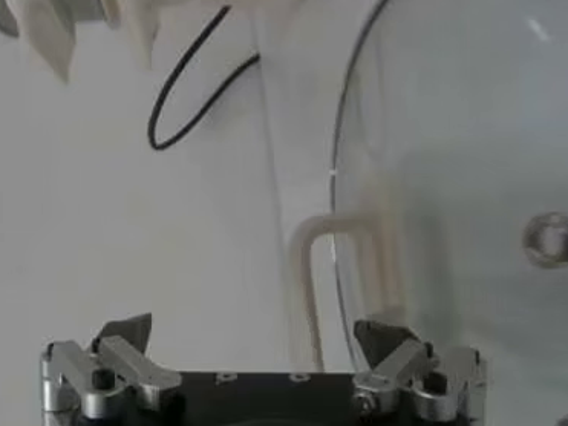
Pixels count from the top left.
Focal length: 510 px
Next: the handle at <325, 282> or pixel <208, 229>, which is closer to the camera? The handle at <325, 282>
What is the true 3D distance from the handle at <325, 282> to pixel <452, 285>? About 8.3 in
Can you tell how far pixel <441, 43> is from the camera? About 8.1 in
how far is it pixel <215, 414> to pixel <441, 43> About 6.4 in
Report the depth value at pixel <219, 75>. About 22.3 in
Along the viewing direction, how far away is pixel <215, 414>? About 5.9 in
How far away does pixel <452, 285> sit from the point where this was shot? About 8.8 in
